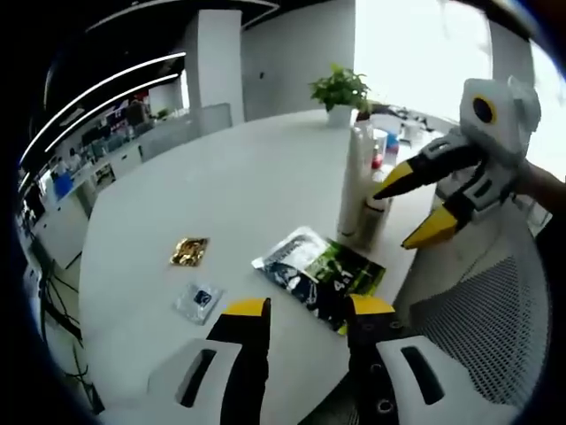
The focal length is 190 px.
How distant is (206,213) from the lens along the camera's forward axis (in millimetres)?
358

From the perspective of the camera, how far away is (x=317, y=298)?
217 mm

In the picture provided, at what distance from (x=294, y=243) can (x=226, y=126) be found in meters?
1.908

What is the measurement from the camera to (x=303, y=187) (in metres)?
0.425

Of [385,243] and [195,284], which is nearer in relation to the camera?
[195,284]

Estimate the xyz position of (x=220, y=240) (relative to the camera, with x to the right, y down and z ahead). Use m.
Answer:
(-0.140, 0.039, 0.301)

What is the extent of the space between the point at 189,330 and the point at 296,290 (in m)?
0.155

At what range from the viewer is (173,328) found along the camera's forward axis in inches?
6.78

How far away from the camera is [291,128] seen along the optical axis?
2.903ft

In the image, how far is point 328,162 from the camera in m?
0.534

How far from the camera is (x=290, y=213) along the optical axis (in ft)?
1.152

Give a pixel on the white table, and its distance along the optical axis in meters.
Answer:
(222, 168), 0.526 meters

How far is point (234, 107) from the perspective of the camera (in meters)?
2.327

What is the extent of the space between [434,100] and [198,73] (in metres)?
2.890

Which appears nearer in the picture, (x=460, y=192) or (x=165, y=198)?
(x=460, y=192)

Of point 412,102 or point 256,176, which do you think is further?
point 412,102

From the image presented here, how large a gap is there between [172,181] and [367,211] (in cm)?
57.4

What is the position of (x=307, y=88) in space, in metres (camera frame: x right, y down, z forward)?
(0.075, -1.831, 2.204)
